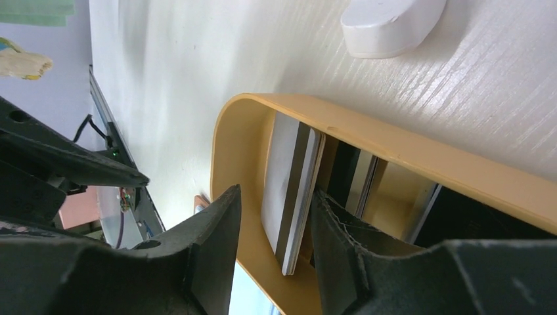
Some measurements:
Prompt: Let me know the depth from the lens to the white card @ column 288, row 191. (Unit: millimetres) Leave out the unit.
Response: 149

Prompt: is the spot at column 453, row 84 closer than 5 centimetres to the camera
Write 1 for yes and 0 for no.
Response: 0

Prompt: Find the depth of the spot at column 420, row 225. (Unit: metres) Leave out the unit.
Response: 0.116

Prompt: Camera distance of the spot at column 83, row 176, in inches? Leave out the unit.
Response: 7.4

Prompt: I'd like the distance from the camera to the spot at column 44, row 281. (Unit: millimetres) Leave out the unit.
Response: 31

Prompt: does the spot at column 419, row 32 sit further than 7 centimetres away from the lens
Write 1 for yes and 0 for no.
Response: 1

